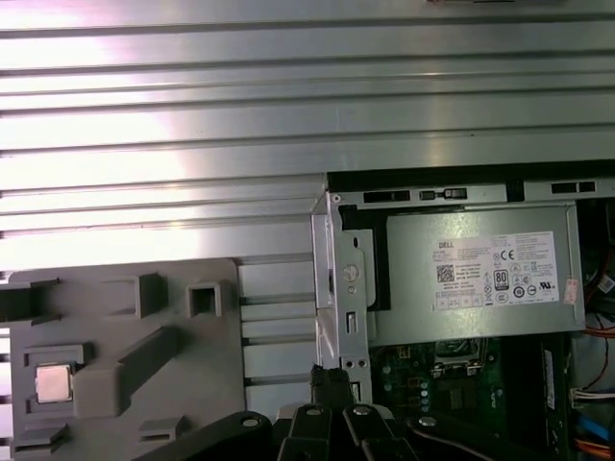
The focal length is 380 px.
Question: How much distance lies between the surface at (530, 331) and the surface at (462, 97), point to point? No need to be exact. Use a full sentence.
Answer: The real-world distance between the surface at (530, 331) and the surface at (462, 97) is approximately 26cm.

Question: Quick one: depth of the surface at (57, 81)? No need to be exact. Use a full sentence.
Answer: Measured from the camera, the surface at (57, 81) is 38cm away.

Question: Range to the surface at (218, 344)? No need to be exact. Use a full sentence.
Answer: The surface at (218, 344) appears at a camera distance of 37cm.

